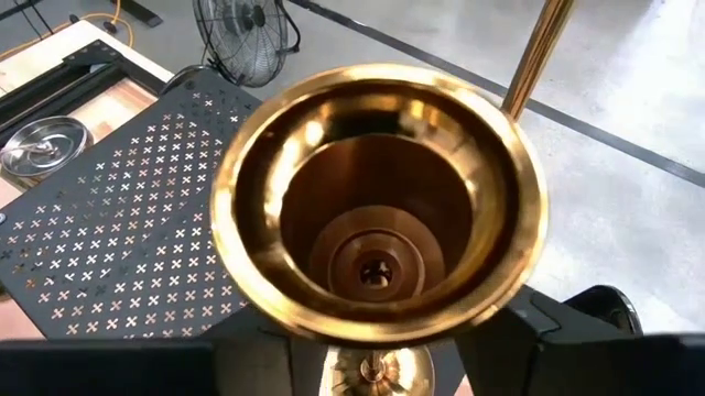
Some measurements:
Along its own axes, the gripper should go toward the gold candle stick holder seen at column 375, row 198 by 0.01 m to the left and 0.02 m up.
